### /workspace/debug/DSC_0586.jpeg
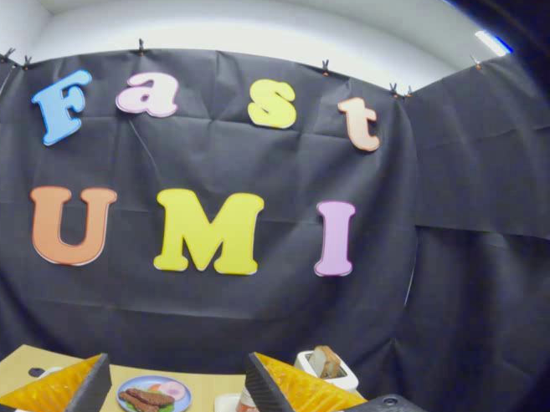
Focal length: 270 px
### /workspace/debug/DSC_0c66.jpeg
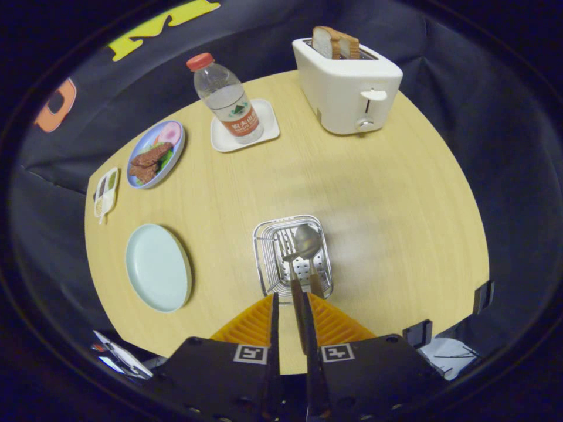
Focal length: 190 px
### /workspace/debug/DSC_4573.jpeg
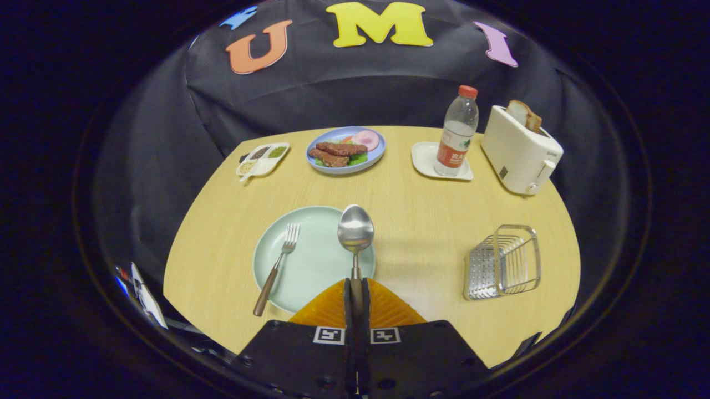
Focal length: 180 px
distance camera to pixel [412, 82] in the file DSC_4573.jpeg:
47.9 centimetres
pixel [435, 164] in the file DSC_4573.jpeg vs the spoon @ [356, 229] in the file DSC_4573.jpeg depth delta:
20.3 centimetres
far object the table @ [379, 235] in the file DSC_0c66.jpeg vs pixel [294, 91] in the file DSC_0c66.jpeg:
Pixel [294, 91] in the file DSC_0c66.jpeg
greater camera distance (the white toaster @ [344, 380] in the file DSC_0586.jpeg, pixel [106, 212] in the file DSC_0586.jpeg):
Pixel [106, 212] in the file DSC_0586.jpeg
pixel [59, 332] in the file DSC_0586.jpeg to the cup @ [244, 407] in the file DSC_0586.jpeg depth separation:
17.1 centimetres
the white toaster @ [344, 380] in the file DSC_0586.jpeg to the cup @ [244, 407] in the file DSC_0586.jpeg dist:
24.9 centimetres
